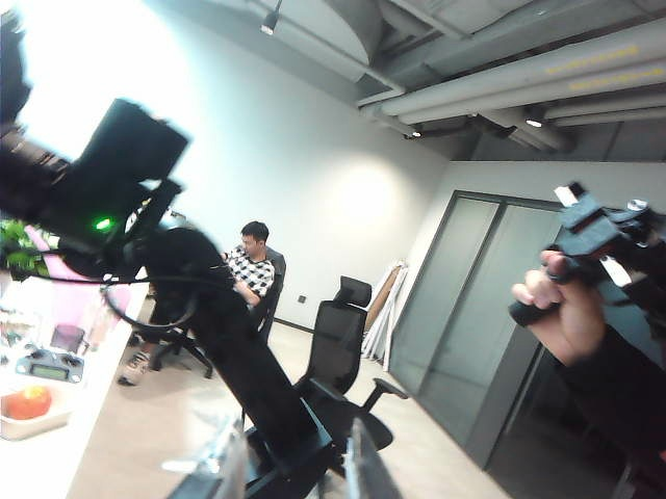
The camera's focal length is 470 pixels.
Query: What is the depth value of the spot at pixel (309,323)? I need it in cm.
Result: 553.1 cm.
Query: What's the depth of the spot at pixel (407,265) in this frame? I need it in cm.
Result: 595.2 cm.
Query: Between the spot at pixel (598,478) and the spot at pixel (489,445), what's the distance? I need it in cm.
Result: 90.8 cm.
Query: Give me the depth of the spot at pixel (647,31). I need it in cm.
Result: 223.7 cm.
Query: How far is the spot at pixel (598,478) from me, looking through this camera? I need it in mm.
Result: 3040 mm.
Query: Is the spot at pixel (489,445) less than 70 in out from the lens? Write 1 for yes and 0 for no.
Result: 0
